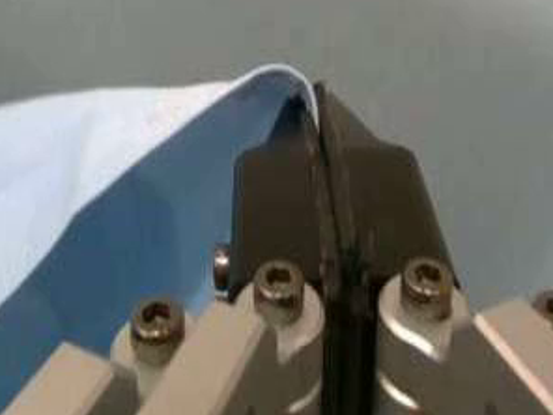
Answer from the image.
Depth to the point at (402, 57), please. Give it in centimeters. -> Depth: 46.7cm.
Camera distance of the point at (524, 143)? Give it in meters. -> Approximately 0.464m.
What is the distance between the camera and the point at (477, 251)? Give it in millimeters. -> It's roughly 512mm from the lens.
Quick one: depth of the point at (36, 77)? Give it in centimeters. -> It's about 57.9cm away.
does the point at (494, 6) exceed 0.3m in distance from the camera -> yep
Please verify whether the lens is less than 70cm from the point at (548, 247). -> yep
